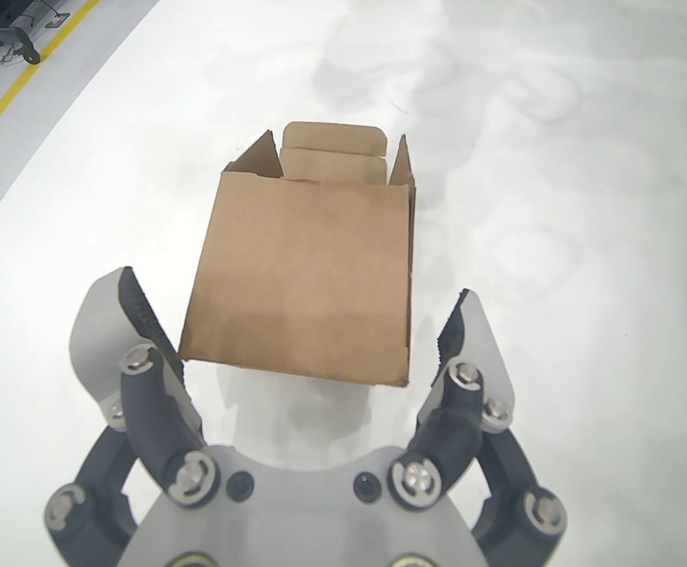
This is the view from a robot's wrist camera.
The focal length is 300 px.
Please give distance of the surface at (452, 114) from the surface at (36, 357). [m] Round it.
0.36

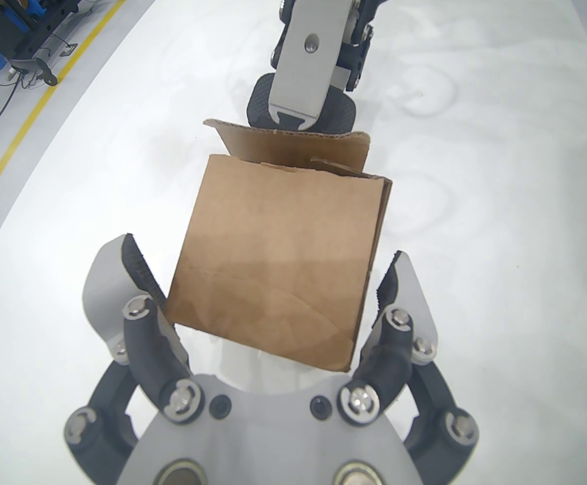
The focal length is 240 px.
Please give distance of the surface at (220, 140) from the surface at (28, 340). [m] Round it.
0.25

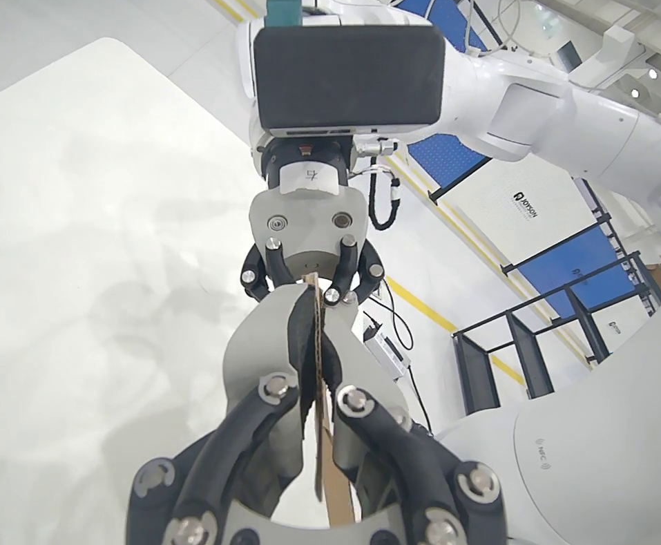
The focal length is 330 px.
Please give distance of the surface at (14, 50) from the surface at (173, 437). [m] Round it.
1.55

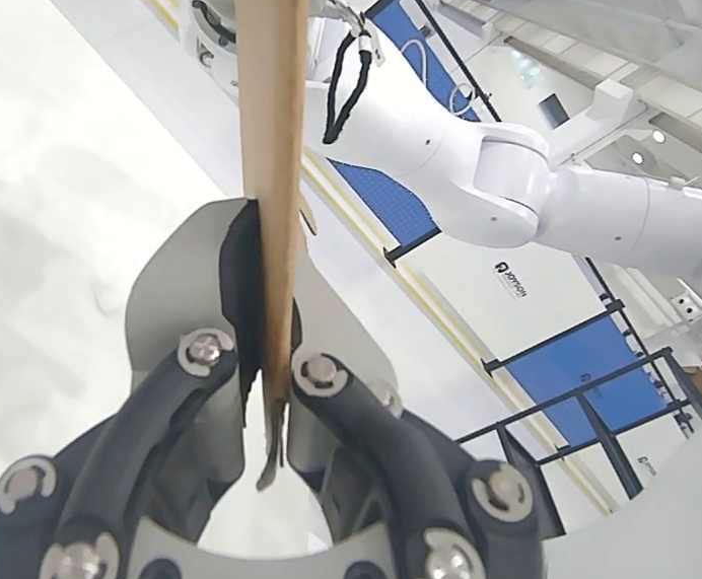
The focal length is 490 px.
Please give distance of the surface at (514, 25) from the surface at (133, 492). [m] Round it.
6.77

